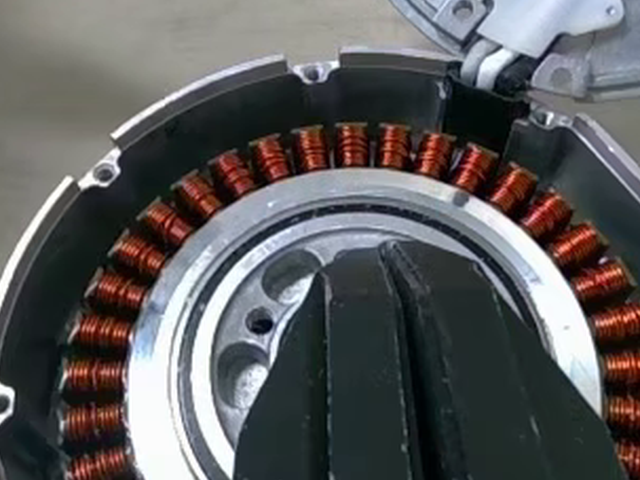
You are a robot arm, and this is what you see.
Estimate the camera's range to the spot at (x=260, y=280).
(A) 0.108 m
(B) 0.056 m
(C) 0.209 m
Answer: (A)
Say which is more distant from the camera: the spot at (x=592, y=60) or the spot at (x=569, y=430).
(A) the spot at (x=592, y=60)
(B) the spot at (x=569, y=430)
Answer: (A)
How much distance separates the camera from the spot at (x=60, y=146)?
(A) 0.155 m
(B) 0.081 m
Answer: (A)
How far off is the spot at (x=193, y=423) from whoever took this picture?
(A) 0.191 m
(B) 0.104 m
Answer: (B)
Tell me the distance between the spot at (x=60, y=146) and the spot at (x=193, y=423).
(A) 0.074 m
(B) 0.113 m
Answer: (A)
